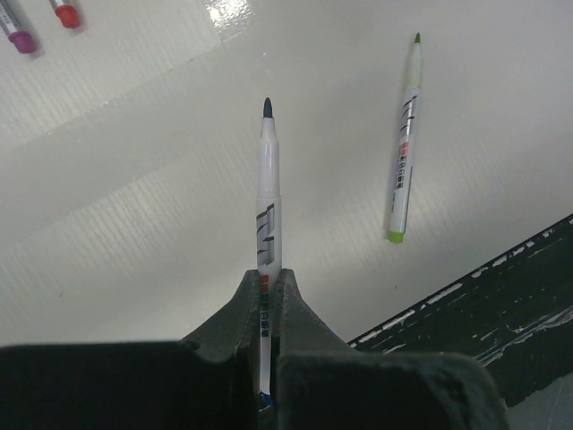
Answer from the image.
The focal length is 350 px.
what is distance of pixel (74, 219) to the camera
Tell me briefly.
About 0.211 m from the camera.
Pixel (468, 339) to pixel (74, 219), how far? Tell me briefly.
Looks like 0.282 m.
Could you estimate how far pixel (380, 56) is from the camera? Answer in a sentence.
It's roughly 0.222 m from the lens.
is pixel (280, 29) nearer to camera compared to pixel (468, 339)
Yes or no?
Yes.
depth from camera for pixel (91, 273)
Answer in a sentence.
It's roughly 0.217 m from the lens.
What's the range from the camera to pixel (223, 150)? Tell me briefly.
About 0.217 m from the camera.
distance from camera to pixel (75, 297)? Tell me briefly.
Approximately 0.217 m.
